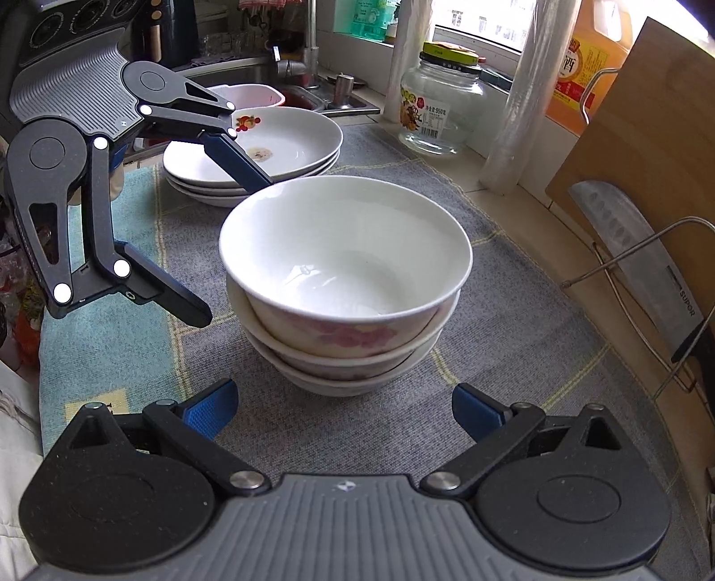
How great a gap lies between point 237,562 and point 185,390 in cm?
17.2

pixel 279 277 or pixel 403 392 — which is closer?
pixel 279 277

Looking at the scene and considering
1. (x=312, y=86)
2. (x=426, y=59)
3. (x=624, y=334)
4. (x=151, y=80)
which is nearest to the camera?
(x=151, y=80)

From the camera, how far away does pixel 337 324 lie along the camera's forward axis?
10.7 centimetres

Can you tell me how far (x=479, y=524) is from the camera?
41 mm

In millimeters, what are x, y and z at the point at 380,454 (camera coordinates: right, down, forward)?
(19, 82, 171)

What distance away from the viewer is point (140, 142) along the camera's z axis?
41.3 centimetres

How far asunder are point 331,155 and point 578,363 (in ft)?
0.907

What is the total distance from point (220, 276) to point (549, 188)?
0.311 m

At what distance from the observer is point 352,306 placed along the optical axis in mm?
165

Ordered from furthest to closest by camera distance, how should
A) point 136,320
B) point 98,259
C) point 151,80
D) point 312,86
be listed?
point 312,86 → point 136,320 → point 151,80 → point 98,259

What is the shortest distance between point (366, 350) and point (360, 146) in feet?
1.136

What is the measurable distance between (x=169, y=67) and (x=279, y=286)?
1.115 metres

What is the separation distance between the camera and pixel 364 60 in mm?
570

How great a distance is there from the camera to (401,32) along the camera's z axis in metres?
0.359

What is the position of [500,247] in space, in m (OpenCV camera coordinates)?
(0.148, -0.056, 0.290)

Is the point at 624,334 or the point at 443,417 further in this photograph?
the point at 624,334

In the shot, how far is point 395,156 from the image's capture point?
37.9 centimetres

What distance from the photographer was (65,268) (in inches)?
3.49

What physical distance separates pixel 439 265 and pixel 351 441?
0.106 meters

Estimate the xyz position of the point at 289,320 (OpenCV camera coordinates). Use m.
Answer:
(-0.019, 0.005, 0.112)

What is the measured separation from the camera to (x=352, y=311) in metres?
0.162

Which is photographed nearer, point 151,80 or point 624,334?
point 151,80
